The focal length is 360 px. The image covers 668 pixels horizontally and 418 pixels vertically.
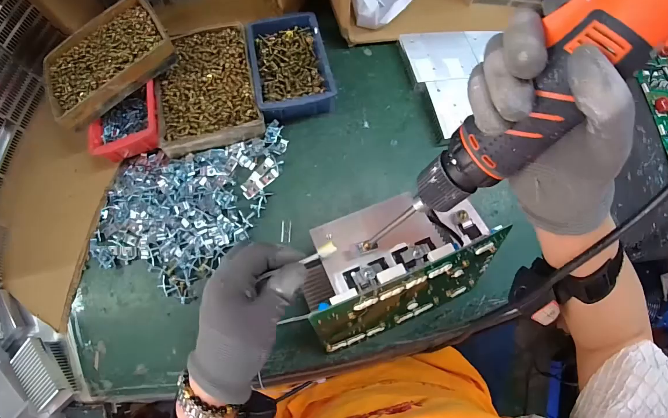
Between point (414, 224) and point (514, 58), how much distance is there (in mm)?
207

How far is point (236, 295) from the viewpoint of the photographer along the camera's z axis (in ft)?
0.86

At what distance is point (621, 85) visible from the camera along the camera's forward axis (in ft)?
0.34

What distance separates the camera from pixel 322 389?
1.478 ft

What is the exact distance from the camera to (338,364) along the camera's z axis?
39.5 cm

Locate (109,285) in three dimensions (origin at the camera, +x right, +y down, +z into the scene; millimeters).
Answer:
(-290, 99, 390)

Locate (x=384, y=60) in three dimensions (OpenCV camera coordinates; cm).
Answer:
(7.5, -21.6, 48.7)

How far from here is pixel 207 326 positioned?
26.1cm

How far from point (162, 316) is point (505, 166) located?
39.6 cm

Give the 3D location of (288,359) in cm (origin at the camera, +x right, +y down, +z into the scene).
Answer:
(-5.3, 17.6, 39.2)

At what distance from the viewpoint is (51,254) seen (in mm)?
442

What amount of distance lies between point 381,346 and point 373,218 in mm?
169

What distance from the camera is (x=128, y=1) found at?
378mm

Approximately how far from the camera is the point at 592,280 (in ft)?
0.69

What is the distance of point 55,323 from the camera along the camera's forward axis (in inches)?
14.29
